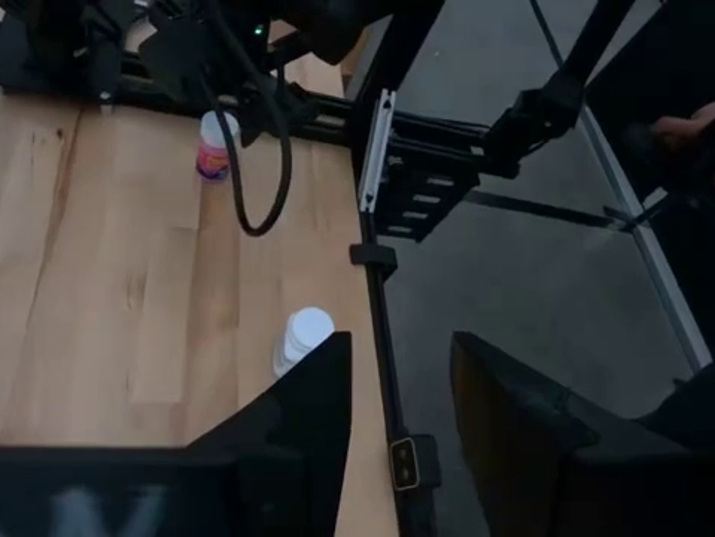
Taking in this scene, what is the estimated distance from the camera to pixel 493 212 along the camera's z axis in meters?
2.060

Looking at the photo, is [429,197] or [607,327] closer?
[429,197]

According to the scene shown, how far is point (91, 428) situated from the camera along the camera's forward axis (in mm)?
404

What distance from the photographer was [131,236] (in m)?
0.501

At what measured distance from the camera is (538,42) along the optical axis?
10.011ft

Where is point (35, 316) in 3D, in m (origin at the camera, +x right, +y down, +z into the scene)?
(-0.288, 0.043, 0.430)

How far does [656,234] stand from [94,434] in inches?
100.19

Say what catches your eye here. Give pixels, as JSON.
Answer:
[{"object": "white bottle", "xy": [303, 339]}]

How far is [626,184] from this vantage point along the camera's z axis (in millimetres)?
2499

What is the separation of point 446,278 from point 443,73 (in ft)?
4.084

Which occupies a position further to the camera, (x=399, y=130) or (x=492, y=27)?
(x=492, y=27)

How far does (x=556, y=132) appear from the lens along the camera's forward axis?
0.701m

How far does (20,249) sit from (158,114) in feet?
0.756

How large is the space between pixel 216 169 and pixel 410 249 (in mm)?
1264

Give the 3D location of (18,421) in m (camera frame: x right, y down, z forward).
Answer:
(-0.274, 0.124, 0.388)

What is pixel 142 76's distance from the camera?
1.958 ft

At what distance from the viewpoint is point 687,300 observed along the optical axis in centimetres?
214.2
